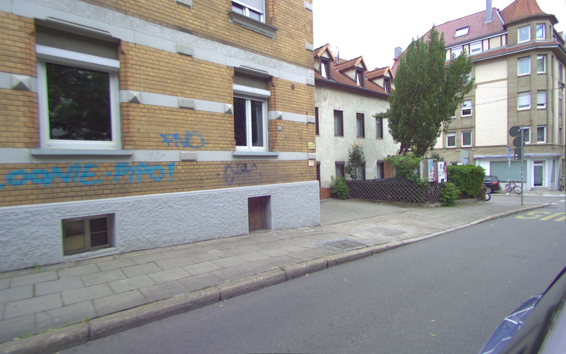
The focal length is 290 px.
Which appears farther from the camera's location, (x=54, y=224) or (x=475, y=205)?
(x=475, y=205)

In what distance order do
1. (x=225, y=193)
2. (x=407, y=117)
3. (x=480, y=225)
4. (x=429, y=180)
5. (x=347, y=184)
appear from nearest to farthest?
(x=225, y=193) < (x=480, y=225) < (x=429, y=180) < (x=407, y=117) < (x=347, y=184)

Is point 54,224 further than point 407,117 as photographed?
No

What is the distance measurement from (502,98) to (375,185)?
931 inches

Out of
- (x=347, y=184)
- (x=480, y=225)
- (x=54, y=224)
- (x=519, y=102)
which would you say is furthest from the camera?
(x=519, y=102)

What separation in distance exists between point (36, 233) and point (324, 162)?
46.5ft

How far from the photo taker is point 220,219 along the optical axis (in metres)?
6.67

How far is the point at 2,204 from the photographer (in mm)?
4307

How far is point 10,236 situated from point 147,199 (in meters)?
1.98

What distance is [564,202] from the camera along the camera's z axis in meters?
17.6

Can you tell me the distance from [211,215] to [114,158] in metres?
2.22

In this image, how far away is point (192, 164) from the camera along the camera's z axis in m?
6.29

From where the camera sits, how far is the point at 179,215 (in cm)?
604

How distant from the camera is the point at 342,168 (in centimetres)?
1832

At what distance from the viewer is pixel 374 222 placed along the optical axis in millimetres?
9399

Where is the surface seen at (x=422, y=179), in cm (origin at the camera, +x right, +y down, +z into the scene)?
(671, 25, 1368)

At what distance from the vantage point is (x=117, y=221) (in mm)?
5264

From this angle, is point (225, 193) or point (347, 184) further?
point (347, 184)

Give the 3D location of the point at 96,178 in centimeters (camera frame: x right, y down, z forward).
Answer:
(-319, 7, 511)

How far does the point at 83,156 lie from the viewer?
196 inches

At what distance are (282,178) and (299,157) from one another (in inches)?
35.8

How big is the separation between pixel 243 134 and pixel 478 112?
30.6 m

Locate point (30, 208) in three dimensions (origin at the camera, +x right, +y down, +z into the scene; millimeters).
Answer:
(-3793, 513, 4463)
